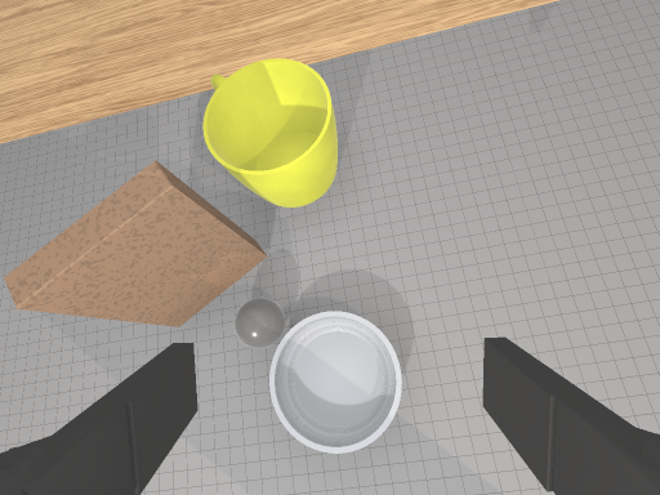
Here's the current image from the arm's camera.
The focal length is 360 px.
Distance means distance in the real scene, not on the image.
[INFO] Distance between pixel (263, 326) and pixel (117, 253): 4.4 inches
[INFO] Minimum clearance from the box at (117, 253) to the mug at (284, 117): 1.1 inches
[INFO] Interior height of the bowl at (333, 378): 0.8 inches
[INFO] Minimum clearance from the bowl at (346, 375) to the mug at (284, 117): 3.8 inches
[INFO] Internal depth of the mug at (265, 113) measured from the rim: 3.2 inches
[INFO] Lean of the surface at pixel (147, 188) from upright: 90 degrees
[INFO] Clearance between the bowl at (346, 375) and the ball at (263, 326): 0.2 inches
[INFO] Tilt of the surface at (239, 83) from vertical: 2 degrees
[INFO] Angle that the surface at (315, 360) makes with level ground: 0 degrees
